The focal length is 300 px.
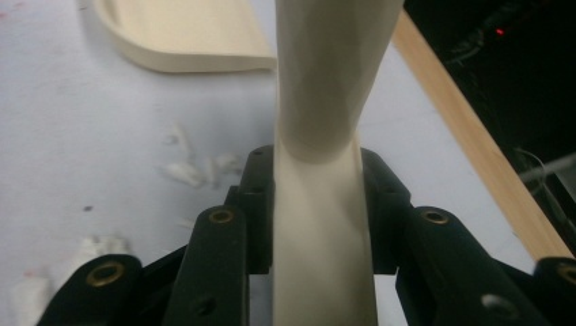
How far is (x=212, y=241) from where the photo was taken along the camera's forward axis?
2.59 inches

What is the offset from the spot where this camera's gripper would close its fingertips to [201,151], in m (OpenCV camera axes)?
(-0.056, -0.015, 0.050)

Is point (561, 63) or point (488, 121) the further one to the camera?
point (488, 121)

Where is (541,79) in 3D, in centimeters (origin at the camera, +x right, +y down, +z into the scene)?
(101.4, -33.6, 116.5)

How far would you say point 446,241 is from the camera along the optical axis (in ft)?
0.213

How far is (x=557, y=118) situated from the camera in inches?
44.53

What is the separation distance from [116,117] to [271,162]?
0.334ft

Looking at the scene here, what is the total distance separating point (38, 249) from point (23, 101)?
0.072 metres

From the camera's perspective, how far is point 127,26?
17.2 cm

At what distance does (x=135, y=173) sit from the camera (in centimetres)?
14.3

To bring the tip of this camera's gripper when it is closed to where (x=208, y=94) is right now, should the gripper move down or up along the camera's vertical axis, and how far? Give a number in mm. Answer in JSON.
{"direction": "up", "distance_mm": 51}

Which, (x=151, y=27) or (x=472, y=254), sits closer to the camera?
(x=472, y=254)

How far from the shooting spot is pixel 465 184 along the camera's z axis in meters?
0.239

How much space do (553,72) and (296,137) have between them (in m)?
1.495

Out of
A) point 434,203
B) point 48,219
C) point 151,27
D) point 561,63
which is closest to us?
point 48,219

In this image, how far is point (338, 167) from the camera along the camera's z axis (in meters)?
0.095

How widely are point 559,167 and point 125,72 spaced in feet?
4.887

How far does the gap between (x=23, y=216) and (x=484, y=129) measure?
0.387 m

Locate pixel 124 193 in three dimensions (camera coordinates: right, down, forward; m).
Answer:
(-0.076, 0.014, 0.138)

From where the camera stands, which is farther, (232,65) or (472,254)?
(232,65)

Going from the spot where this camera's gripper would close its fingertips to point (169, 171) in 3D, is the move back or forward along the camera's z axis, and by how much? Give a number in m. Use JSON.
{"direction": "forward", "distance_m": 0.038}

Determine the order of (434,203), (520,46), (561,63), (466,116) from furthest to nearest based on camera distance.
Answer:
(520,46)
(561,63)
(466,116)
(434,203)

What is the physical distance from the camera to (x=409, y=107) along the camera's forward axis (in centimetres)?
25.6

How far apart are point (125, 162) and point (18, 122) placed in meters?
0.048

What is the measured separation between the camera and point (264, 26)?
230mm

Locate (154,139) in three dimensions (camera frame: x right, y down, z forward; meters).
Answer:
(-0.070, -0.013, 0.155)

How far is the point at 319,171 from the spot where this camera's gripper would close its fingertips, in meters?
0.019
